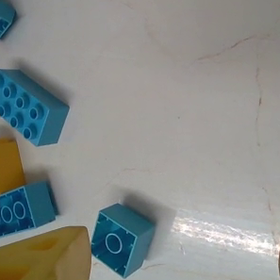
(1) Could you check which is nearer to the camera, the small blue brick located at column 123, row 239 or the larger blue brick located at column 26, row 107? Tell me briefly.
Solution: It's the small blue brick.
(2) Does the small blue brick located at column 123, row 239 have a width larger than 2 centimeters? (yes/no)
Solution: Yes
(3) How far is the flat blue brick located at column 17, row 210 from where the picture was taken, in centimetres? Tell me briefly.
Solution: Roughly 27.5 centimeters from the viewpoint.
